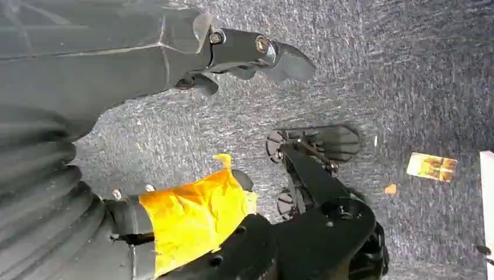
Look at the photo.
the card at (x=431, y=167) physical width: 59 mm.
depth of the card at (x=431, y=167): 603 mm.
